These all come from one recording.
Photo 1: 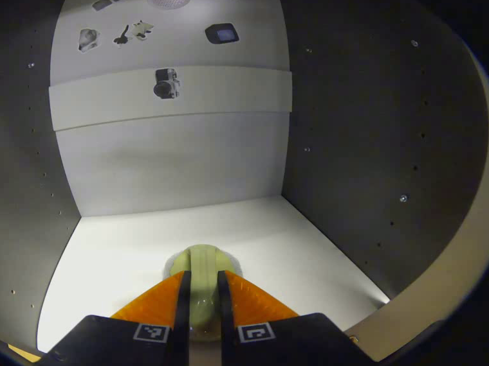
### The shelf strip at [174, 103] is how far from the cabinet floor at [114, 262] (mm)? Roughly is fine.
approximately 250 millimetres

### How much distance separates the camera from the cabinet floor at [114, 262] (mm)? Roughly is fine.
approximately 201 millimetres

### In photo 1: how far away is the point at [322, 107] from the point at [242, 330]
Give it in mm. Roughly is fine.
approximately 275 millimetres

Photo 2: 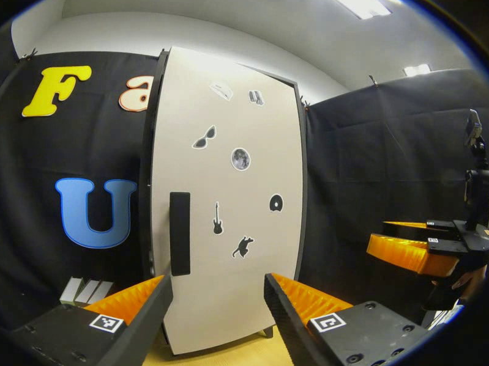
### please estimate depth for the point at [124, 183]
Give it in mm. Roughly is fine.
approximately 648 millimetres

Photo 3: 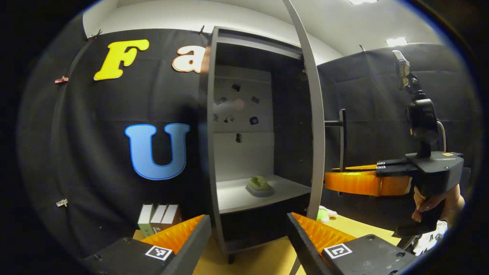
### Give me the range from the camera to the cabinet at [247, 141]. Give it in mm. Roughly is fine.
approximately 744 millimetres

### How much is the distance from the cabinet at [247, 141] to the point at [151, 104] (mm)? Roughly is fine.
approximately 538 millimetres

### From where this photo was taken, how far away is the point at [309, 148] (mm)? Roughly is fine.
approximately 552 millimetres

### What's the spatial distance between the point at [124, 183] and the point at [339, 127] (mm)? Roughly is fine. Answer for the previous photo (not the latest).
approximately 1259 millimetres

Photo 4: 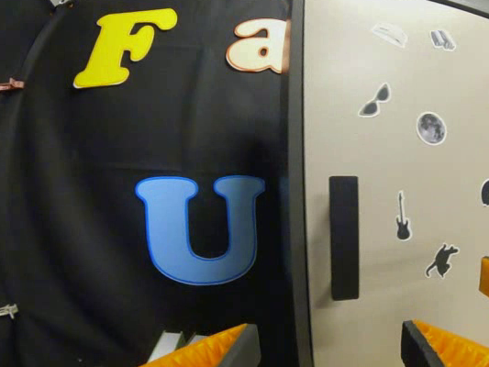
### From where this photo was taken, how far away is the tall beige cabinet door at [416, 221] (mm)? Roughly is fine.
approximately 312 millimetres

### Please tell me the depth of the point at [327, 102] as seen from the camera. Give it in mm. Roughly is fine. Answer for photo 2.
approximately 1216 millimetres

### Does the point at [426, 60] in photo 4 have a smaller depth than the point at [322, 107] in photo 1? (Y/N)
N

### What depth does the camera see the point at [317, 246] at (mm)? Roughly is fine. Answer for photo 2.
approximately 1124 millimetres

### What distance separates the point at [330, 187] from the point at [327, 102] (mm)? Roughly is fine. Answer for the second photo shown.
approximately 692 millimetres

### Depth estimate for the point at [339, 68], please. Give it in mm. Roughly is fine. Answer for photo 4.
approximately 334 millimetres

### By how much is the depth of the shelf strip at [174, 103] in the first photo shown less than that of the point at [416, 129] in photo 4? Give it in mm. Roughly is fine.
75 millimetres

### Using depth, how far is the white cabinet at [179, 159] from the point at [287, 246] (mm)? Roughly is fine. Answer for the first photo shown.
approximately 207 millimetres

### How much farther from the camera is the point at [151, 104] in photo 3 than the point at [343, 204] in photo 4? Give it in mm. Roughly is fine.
377 millimetres

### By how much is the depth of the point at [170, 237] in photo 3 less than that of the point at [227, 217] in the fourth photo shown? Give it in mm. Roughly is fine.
664 millimetres

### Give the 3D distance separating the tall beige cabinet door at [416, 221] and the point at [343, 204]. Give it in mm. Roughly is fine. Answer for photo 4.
approximately 111 millimetres

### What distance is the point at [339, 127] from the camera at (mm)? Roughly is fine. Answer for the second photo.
approximately 1138 millimetres

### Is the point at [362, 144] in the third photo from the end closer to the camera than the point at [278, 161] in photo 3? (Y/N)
N

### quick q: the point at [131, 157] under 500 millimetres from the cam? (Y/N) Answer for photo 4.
N

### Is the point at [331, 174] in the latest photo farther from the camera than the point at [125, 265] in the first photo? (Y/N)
Y

